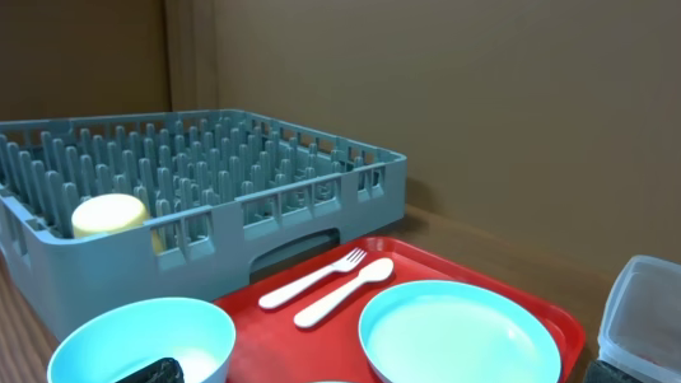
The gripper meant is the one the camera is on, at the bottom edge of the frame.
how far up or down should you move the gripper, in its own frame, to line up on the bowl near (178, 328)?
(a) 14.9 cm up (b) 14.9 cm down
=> (b)
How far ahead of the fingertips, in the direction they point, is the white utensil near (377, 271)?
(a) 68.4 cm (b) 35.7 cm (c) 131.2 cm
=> (b)
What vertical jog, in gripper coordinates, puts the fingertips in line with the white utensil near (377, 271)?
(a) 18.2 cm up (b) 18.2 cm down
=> (b)
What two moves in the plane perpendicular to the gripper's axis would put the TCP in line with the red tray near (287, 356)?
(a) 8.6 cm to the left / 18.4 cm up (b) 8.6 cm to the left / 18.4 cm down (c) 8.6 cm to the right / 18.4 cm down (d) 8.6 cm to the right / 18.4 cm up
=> (b)
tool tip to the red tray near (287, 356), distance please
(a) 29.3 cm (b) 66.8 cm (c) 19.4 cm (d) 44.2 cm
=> (a)
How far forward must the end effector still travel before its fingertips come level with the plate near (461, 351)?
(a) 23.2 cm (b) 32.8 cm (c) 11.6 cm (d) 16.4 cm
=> (a)
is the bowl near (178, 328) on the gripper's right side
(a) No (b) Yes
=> (a)
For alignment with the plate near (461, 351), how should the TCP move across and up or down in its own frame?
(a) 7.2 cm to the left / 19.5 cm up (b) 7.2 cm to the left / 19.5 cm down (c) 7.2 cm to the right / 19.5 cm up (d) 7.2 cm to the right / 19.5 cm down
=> (d)
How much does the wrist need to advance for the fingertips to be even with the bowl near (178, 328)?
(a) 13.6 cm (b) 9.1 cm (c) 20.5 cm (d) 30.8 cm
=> (c)
